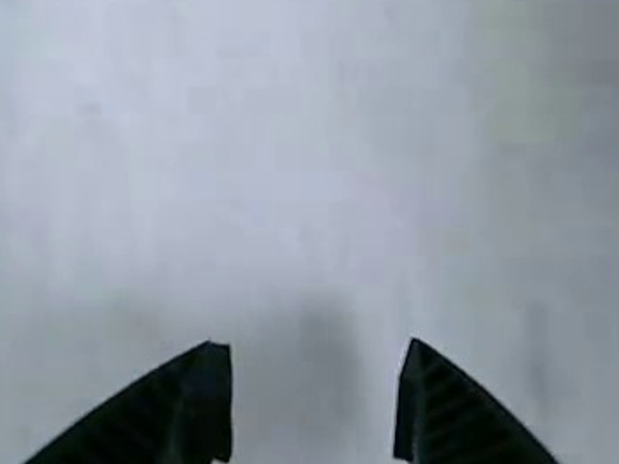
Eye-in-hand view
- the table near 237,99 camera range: 0.147 m.
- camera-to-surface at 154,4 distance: 0.151 m.
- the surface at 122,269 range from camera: 0.145 m.
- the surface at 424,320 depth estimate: 0.140 m.
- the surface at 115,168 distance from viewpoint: 0.148 m.
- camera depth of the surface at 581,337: 0.137 m.
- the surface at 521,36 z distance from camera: 0.145 m.
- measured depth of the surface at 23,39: 0.152 m.
